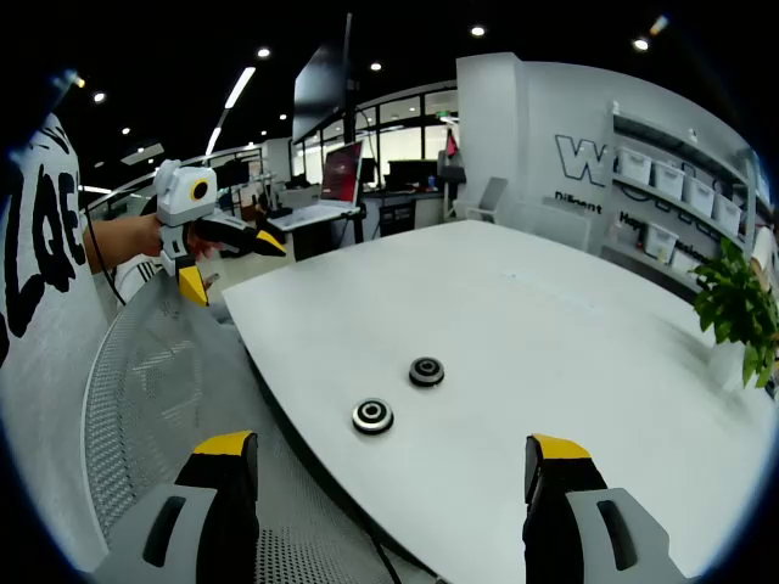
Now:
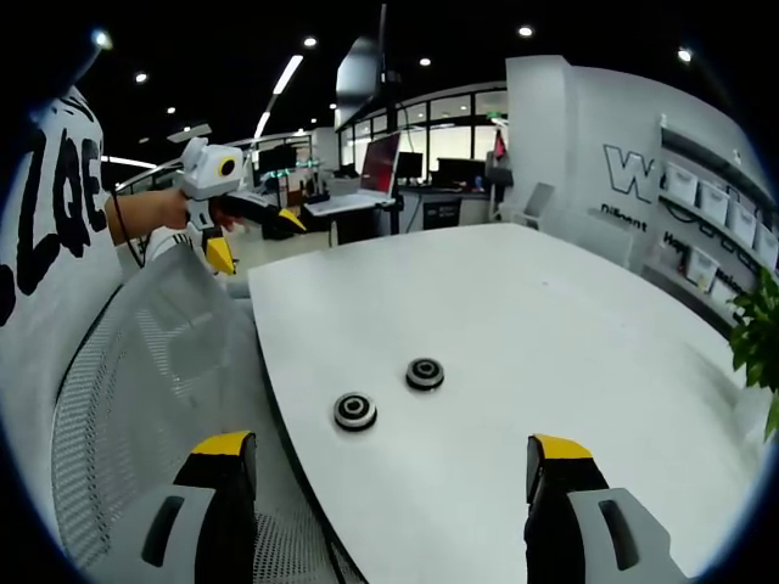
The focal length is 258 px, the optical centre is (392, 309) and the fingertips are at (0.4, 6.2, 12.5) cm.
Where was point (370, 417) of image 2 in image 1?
[388, 420]
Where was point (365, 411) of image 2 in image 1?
[383, 415]
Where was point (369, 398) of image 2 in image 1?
[384, 402]
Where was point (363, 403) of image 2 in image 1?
[380, 407]
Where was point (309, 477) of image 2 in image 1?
[340, 483]
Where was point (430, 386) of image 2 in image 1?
[433, 382]
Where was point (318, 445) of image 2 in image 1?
[343, 451]
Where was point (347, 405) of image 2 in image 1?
[365, 411]
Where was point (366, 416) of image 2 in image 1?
[384, 420]
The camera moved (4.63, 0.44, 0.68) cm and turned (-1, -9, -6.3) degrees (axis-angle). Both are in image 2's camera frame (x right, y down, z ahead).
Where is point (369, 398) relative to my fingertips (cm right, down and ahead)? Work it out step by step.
In image 1: (384, 402)
Lens distortion: small
Corrected for the turn = (384, 402) rotated by (1, 9, 6.3) degrees = (415, 398)
Shift in x = 415 - 369 = 46 px
Pixels from centre = 415 - 392 = 23 px
Depth = (focal length * move right - pixels from centre * move ahead) / shift = (258 * 4.63 - 23 * 0.68) / 46 = (1194.54 - 15.64) / 46 = 1178.9 / 46 = 25.6 cm
Right of the camera ~ -2.4 cm
Down from the camera ~ 9.3 cm
Offset = (right, down, depth) - fingertips = (-2.4, 9.3, 25.6) - (0.4, 6.2, 12.5) = (-2.8, 3.1, 13.1) cm
If I closed now, would that point be between the fingertips? no
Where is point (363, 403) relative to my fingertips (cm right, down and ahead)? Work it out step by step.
In image 1: (380, 407)
Lens distortion: small
Corrected for the turn = (380, 407) rotated by (1, 9, 6.3) degrees = (410, 402)
Shift in x = 410 - 363 = 47 px
Pixels from centre = 410 - 392 = 18 px
Depth = (focal length * move right - pixels from centre * move ahead) / shift = (258 * 4.63 - 18 * 0.68) / 47 = (1194.54 - 12.24) / 47 = 1182.3 / 47 = 25.2 cm
Right of the camera ~ -3.0 cm
Down from the camera ~ 9.6 cm
Offset = (right, down, depth) - fingertips = (-3.0, 9.6, 25.2) - (0.4, 6.2, 12.5) = (-3.4, 3.4, 12.7) cm
If I closed now, would that point be between the fingertips? no
